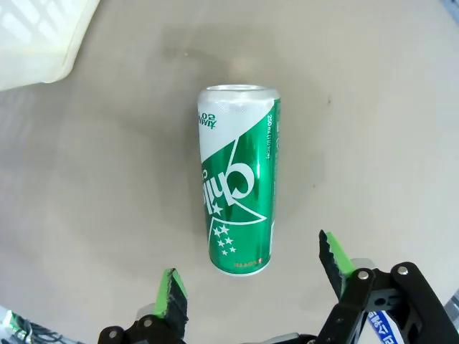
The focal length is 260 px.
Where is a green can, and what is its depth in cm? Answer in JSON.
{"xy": [239, 180], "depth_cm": 15.3}
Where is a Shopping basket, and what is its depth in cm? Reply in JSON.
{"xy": [36, 36], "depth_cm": 9.6}
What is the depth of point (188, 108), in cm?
18.1
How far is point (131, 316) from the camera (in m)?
0.278
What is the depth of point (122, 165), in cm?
19.3
